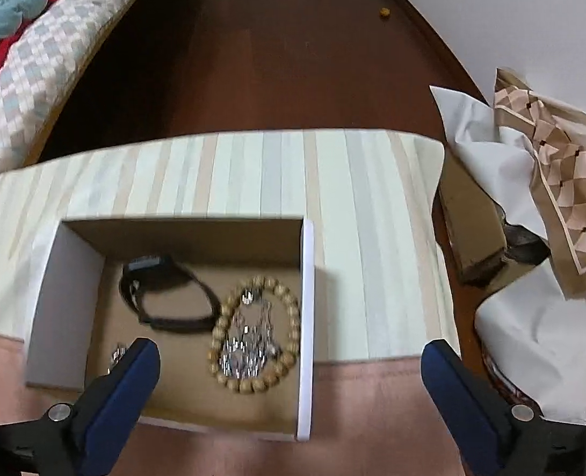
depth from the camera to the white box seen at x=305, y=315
~16.2 cm.
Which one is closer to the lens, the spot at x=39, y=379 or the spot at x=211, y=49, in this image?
The spot at x=39, y=379.
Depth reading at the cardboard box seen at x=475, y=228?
~59.0 cm.
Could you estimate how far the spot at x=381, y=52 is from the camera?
~111.3 cm.
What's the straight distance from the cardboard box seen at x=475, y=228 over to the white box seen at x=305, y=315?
~56.0 cm.
